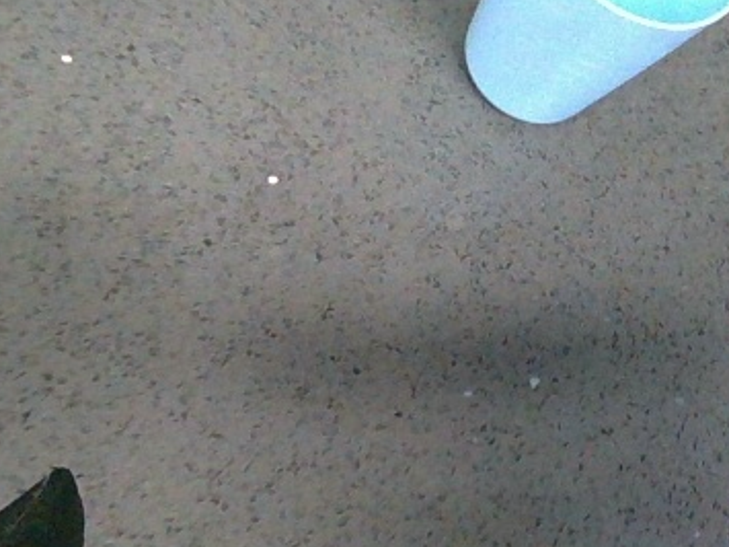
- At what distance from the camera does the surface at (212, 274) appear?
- About 276 millimetres
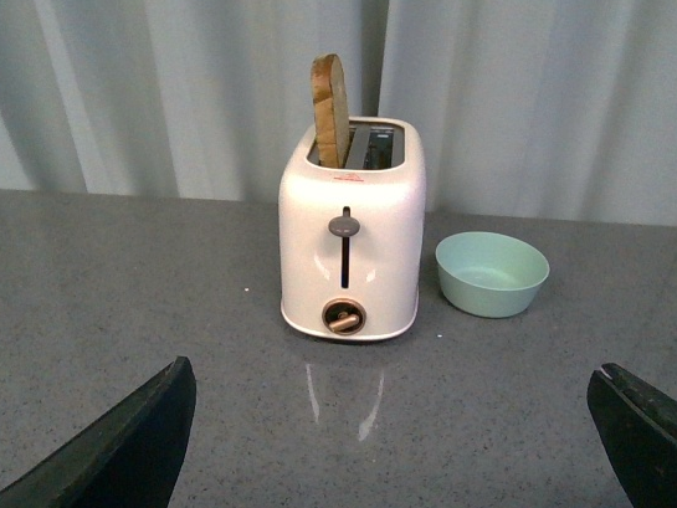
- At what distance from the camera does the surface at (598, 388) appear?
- About 96 millimetres
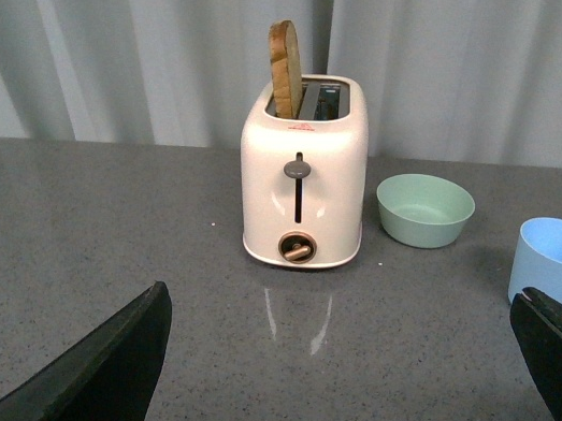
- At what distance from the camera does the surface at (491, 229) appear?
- About 546 millimetres
